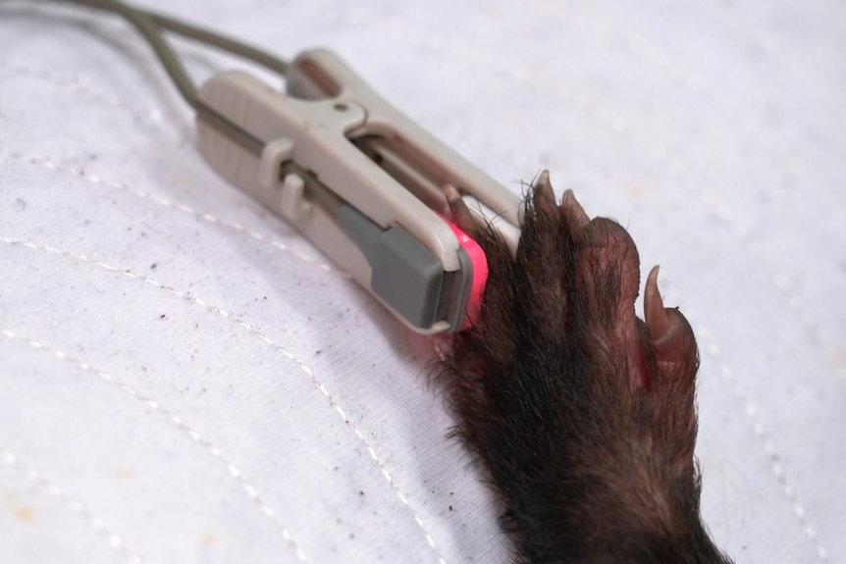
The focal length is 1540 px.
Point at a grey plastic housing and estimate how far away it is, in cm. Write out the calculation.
Position in the image: (353, 182)
Opposite edges: (215, 76), (471, 277)
Size in pixels = √((471 − 215)² + (277 − 76)²) = 325 px
Actual size ≈ 5.3 cm
Distance = focal length × actual size ÷ size in pixels = 1540 × 5.3 ÷ 325 = 25.1 cm
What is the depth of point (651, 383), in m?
0.230
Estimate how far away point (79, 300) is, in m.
0.228
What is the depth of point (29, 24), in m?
0.295
